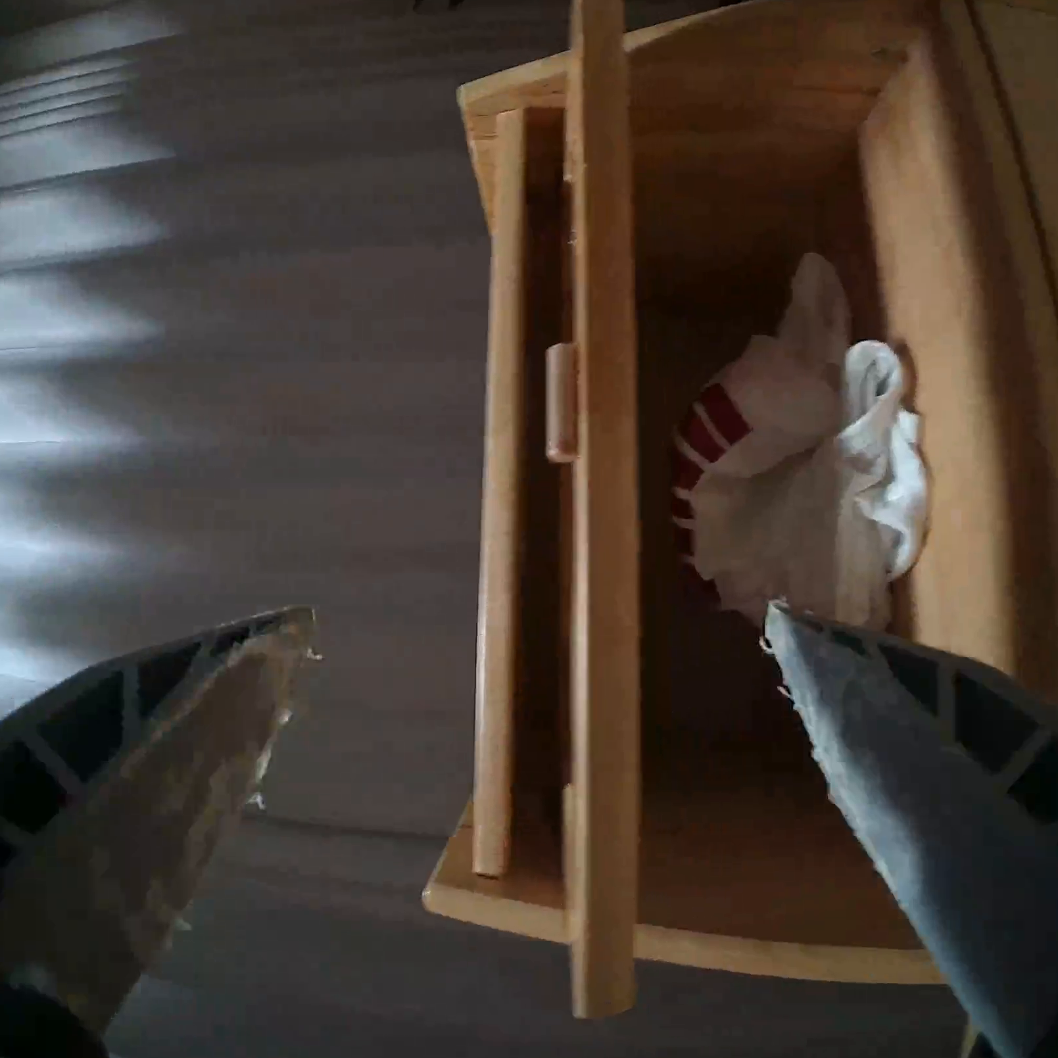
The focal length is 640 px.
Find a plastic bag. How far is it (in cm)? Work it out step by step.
Pixel: (798, 471)
Edge pixels: (676, 433), (917, 444)
Apparent size = √((917 - 676)² + (444 - 433)²) = 241 px
Actual size ≈ 12.9 cm
Depth = focal length × actual size / apparent size = 640 × 12.9 / 241 = 34.3 cm
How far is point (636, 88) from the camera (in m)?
0.319
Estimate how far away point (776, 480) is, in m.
0.366
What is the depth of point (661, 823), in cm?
31.9
